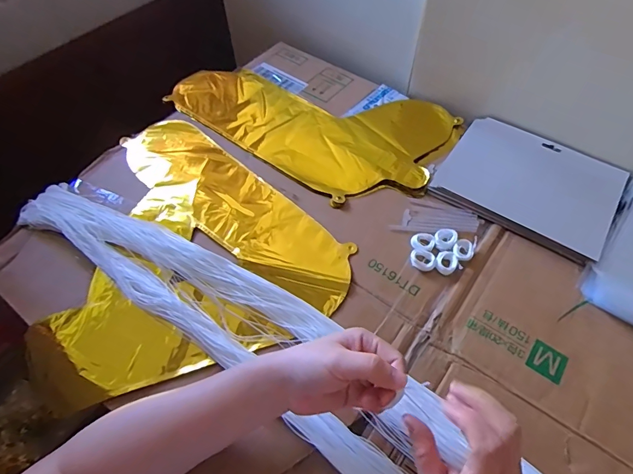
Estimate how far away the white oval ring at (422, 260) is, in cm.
46.2
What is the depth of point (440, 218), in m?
0.500
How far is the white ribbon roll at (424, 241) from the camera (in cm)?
47.7
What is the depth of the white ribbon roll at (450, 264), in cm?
46.1
